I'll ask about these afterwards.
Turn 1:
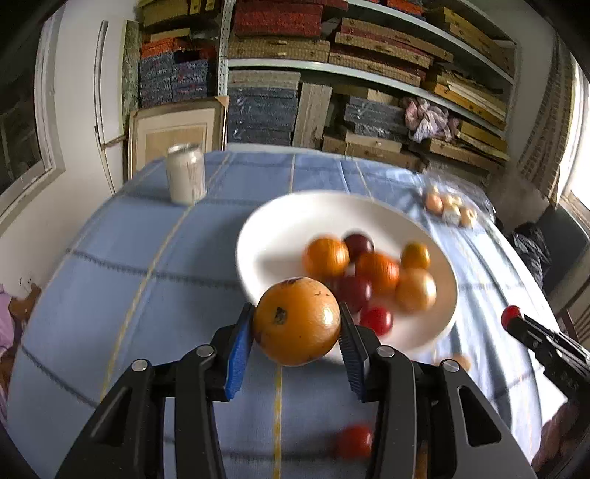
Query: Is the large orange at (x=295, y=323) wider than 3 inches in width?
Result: no
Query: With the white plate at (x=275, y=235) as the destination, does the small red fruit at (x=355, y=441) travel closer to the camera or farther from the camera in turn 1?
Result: farther
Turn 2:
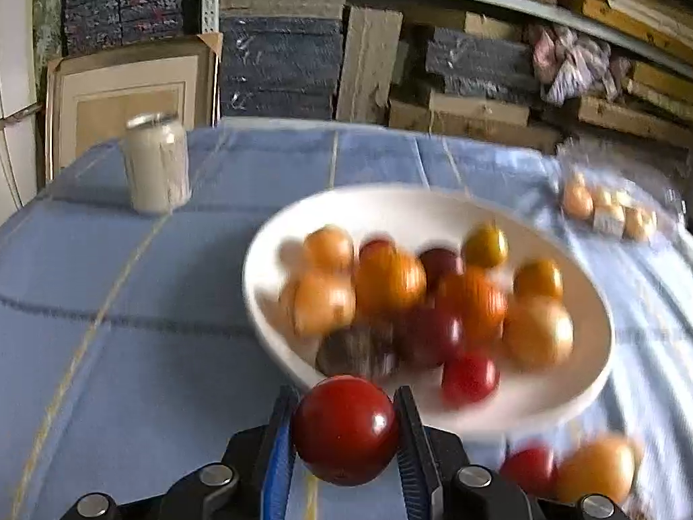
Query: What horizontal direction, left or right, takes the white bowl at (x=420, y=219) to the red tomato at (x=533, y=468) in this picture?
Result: right
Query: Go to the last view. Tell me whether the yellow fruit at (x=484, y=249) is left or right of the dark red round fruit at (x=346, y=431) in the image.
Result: right
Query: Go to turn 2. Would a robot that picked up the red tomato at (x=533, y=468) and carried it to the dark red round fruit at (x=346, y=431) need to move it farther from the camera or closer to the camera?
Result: closer
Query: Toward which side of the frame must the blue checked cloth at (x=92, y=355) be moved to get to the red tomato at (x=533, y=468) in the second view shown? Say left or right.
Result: right
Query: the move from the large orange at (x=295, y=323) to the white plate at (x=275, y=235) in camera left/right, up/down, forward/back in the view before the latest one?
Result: left 1.0 inches, up 2.0 inches, forward 7.2 inches
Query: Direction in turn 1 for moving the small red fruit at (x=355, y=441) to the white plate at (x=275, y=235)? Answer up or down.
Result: up
